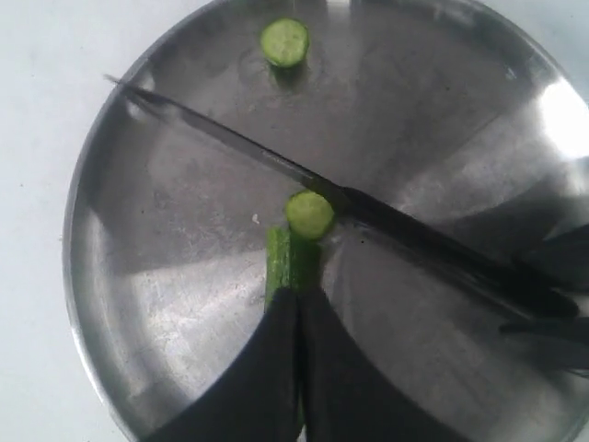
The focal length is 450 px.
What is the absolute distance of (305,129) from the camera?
22.5 cm

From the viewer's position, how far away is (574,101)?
0.225m

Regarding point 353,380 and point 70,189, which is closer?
point 353,380

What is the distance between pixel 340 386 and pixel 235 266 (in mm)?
144

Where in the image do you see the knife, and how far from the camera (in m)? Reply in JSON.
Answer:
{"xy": [368, 207], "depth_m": 0.218}

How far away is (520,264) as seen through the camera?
0.690 feet

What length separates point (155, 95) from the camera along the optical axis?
0.224 metres

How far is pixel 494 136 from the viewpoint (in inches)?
8.92

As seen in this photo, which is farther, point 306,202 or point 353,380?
point 306,202

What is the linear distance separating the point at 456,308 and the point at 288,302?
13.4cm

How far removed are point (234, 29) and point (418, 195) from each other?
12.3 cm

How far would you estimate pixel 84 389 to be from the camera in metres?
0.211

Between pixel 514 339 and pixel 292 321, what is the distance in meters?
0.156

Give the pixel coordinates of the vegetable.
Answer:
[290, 258]

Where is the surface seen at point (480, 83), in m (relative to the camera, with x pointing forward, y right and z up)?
(0.231, 0.095, 0.059)

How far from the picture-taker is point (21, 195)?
22.0cm

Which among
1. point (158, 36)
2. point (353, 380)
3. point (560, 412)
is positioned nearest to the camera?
point (353, 380)

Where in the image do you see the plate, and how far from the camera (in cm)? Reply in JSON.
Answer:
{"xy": [184, 304], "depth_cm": 21.1}

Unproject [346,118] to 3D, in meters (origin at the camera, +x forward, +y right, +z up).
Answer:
(0.227, 0.027, 0.041)

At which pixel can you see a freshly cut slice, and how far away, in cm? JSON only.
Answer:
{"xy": [309, 215], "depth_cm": 20.4}

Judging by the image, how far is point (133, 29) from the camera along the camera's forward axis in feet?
0.773
